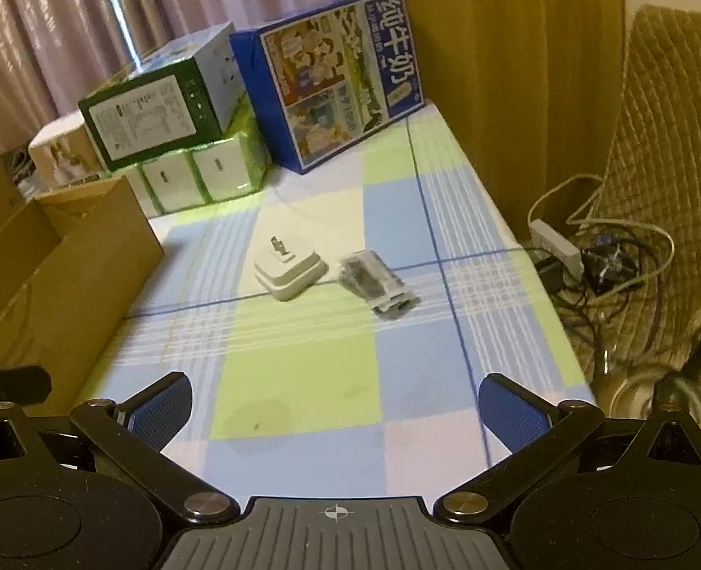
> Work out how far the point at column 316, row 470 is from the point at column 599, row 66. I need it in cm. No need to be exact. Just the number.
92
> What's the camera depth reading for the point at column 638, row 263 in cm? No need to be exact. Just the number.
76
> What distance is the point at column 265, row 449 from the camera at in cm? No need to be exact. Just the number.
33
